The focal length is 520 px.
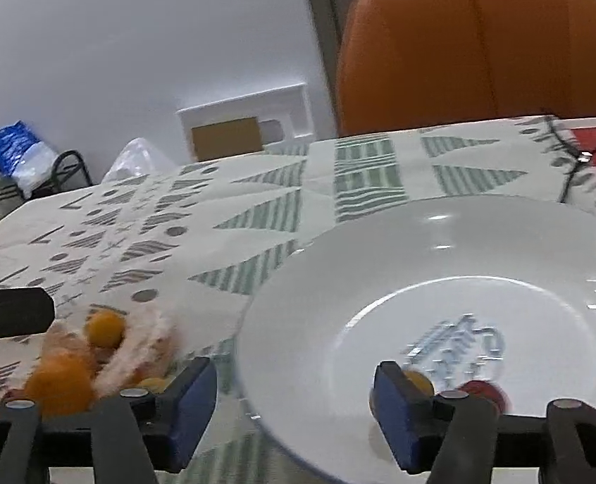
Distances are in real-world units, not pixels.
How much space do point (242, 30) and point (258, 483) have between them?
166.6 cm

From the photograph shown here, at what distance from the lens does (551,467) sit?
0.070 metres

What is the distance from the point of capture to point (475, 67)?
2.423 ft

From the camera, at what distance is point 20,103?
6.165 feet

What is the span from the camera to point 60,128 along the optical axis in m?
1.913

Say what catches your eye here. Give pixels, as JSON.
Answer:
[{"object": "red fruit", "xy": [486, 391]}, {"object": "small orange fruit", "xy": [419, 386]}]

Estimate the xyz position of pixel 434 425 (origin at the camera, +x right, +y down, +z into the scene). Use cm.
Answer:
(2.6, 3.5, 9.4)

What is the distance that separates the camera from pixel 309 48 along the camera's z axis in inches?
65.10

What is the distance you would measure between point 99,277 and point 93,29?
1.641 meters

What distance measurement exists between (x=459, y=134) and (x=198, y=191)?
0.870 ft

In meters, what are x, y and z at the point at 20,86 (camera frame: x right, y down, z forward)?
(-1.112, -0.628, 1.839)

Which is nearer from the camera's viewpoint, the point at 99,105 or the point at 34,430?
the point at 34,430

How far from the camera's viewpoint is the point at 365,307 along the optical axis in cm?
28.7

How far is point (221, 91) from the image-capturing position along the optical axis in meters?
1.769

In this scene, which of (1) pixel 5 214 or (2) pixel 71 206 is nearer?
(2) pixel 71 206

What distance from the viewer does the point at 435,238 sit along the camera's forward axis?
0.302 m

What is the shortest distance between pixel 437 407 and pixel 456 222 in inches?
8.65

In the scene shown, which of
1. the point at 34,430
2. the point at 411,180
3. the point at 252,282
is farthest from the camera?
the point at 411,180
